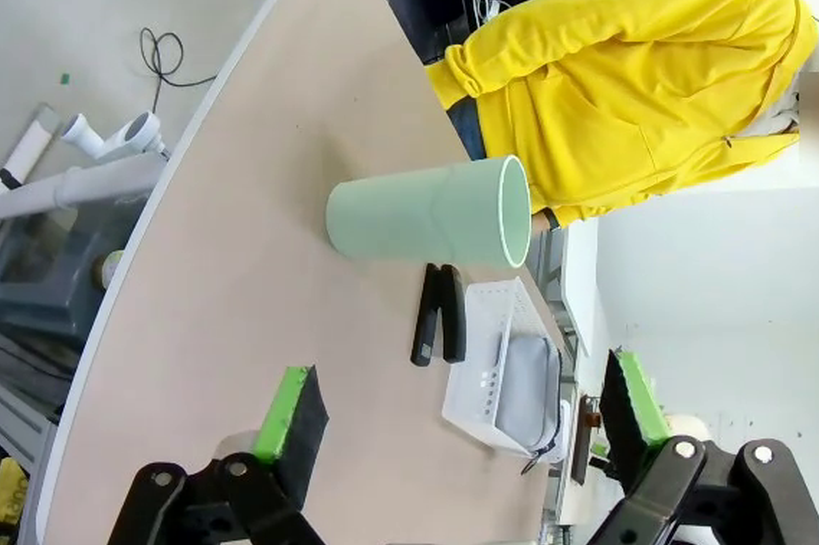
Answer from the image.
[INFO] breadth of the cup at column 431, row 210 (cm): 7.5
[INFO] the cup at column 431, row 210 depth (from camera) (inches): 15.3
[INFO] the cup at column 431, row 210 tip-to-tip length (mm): 176
